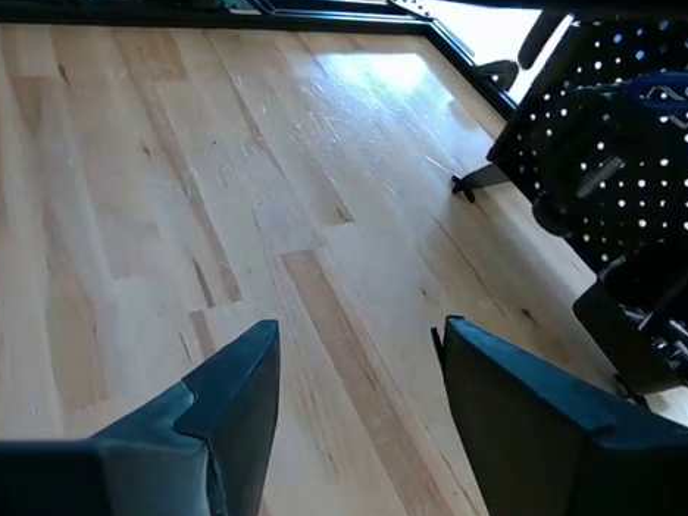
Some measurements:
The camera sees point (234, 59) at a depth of 56.2 centimeters.
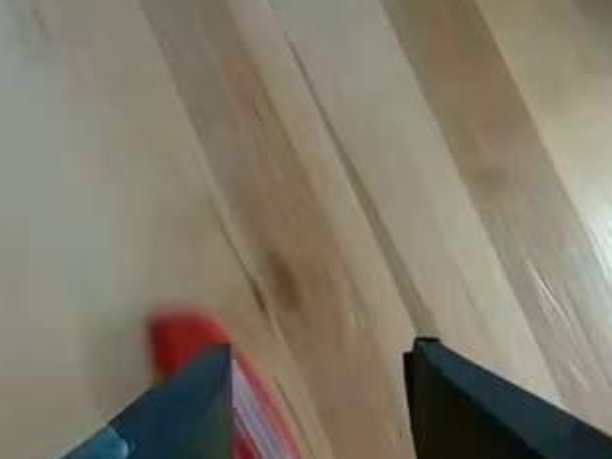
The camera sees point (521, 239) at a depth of 24.0 centimeters.
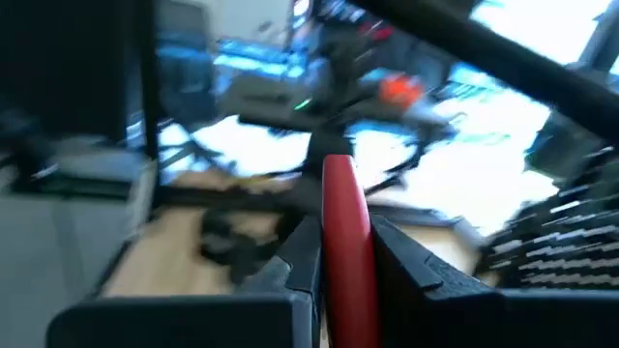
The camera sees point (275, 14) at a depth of 245.3 centimeters.
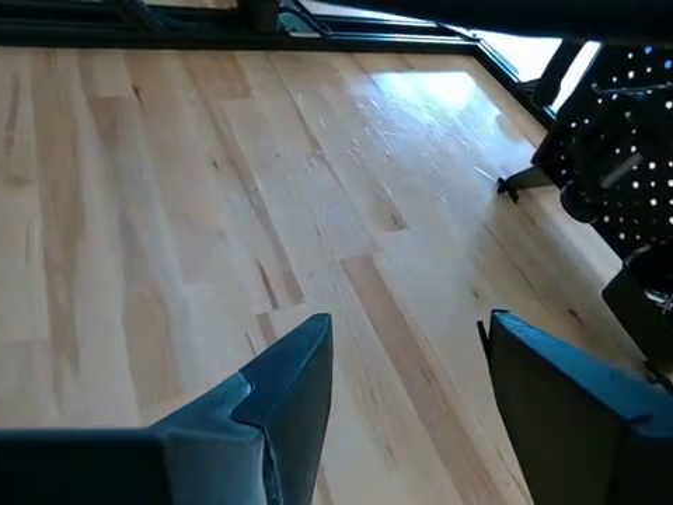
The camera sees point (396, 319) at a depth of 38.1 centimeters.
